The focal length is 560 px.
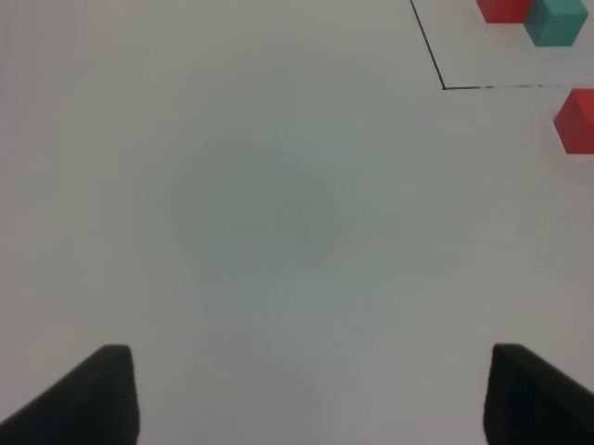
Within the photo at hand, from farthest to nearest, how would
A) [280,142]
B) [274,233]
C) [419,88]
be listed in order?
[419,88] → [280,142] → [274,233]

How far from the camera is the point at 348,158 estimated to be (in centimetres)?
43.6

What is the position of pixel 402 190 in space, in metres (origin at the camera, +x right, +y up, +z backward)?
(0.079, 0.021, -0.418)

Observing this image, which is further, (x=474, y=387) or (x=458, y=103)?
(x=458, y=103)

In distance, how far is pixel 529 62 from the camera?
0.506 meters

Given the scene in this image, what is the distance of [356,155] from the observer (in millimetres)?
438

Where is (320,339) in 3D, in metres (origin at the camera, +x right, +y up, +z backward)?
(0.015, -0.074, -0.348)

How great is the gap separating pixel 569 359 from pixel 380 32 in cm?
32.7

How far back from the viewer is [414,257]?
385mm

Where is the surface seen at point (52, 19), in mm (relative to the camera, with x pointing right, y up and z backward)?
(-224, 185, -524)

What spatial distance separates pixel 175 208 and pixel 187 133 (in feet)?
0.240

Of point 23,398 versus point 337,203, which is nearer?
point 23,398

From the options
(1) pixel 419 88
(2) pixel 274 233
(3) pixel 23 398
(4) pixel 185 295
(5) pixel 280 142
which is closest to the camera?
(3) pixel 23 398

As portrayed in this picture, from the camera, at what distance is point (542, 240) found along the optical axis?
0.396m

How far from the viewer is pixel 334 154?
1.436ft

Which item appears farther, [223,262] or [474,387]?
[223,262]

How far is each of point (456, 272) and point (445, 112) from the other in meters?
0.153

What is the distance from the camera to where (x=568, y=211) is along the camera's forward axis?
411mm

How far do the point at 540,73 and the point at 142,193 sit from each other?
354 millimetres

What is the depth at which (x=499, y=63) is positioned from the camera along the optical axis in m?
0.505

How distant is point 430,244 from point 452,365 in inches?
3.42

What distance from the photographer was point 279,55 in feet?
1.653

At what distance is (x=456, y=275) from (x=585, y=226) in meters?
0.107
